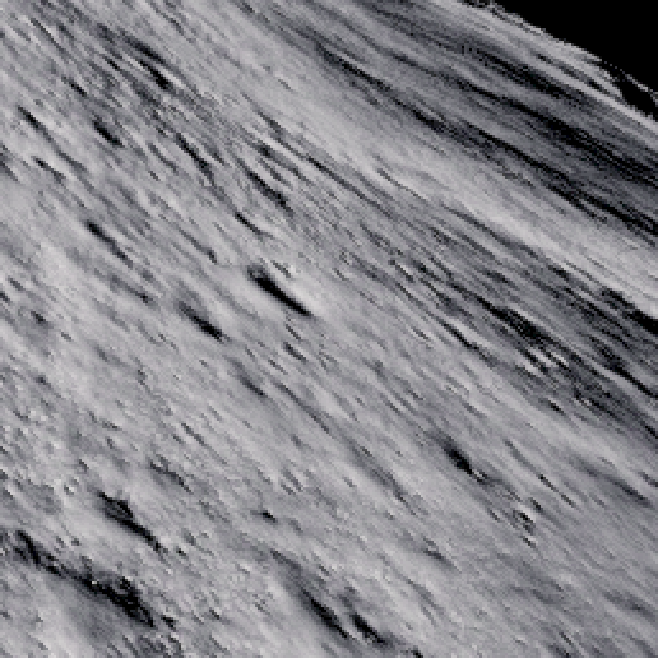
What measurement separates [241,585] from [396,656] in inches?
77.7

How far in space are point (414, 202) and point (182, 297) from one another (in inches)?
661

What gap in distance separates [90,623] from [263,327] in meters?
7.86

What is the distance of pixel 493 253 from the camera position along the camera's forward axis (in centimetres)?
2832

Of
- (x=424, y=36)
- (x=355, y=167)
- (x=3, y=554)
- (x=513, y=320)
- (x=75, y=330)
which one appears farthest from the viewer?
(x=424, y=36)

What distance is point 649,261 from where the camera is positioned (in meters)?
39.8

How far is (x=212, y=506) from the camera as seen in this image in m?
9.12

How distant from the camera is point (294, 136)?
28116 millimetres

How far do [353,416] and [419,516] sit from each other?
217cm

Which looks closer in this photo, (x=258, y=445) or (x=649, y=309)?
(x=258, y=445)

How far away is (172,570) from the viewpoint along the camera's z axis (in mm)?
7865

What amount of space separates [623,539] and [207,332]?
8.29 meters

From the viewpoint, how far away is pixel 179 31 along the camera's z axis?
3231 centimetres

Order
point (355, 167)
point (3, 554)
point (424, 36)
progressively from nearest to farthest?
point (3, 554) → point (355, 167) → point (424, 36)

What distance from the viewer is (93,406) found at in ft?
31.0

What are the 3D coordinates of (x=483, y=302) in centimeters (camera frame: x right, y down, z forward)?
(404, -54, 2297)

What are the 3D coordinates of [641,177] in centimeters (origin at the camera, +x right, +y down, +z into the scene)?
(1993, -924, 5796)

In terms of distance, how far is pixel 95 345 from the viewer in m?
10.6

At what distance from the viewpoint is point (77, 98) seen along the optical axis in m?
18.7

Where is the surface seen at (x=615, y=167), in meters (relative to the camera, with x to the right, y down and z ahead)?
(18.12, -9.82, 57.42)

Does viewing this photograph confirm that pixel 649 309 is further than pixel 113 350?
Yes

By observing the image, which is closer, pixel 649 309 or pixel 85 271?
pixel 85 271

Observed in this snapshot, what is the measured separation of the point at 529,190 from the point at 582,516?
29.0 meters
